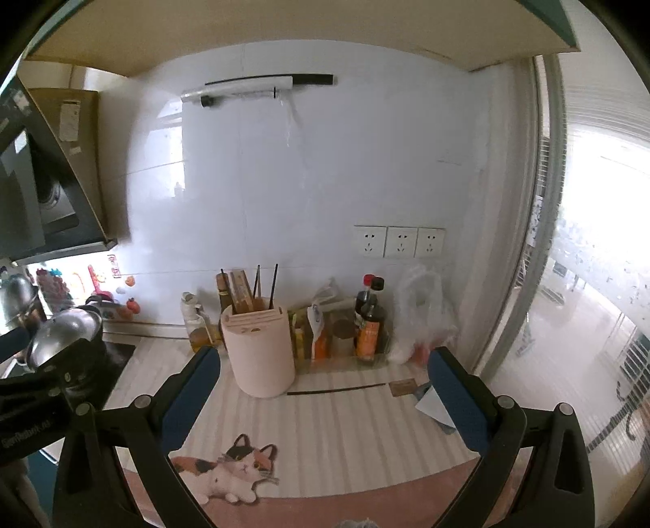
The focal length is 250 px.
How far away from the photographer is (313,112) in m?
0.456

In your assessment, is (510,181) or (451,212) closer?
(510,181)

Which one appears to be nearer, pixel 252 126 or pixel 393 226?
pixel 252 126

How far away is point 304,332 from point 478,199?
0.551 meters

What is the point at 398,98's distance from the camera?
449mm

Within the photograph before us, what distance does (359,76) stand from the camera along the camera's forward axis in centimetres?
42.1

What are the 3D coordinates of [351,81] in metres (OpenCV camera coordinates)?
(0.056, -0.425, 0.426)

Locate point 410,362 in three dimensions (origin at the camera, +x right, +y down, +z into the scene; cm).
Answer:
(22.9, 23.8, 62.5)

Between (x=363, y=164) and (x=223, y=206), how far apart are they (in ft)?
1.102

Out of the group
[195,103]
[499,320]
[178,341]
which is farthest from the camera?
[178,341]

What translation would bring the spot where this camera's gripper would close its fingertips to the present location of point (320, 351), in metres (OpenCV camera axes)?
(-0.013, 0.146, 0.451)

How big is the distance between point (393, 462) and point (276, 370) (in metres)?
0.313

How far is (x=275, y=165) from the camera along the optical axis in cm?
50.3

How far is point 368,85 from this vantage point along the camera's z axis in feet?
1.422

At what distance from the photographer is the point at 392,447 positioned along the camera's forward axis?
0.409 m

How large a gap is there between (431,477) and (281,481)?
28.6 cm

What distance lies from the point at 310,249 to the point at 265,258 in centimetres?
11.4

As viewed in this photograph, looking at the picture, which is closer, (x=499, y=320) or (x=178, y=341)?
(x=499, y=320)

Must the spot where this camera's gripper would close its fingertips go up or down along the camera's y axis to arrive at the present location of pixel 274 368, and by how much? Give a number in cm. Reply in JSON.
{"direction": "down", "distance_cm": 15.7}

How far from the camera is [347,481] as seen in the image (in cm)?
34.3

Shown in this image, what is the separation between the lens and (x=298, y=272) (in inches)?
24.64

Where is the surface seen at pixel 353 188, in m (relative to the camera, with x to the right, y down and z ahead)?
(0.062, -0.197, 0.545)

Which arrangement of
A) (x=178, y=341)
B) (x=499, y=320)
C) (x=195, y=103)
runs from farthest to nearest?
(x=178, y=341) > (x=499, y=320) > (x=195, y=103)

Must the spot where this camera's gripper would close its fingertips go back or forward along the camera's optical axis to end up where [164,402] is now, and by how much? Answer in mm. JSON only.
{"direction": "back", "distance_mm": 65}

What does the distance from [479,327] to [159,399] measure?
2.368 ft

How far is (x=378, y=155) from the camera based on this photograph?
51.4 centimetres

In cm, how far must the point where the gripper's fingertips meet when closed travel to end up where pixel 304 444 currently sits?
42.0
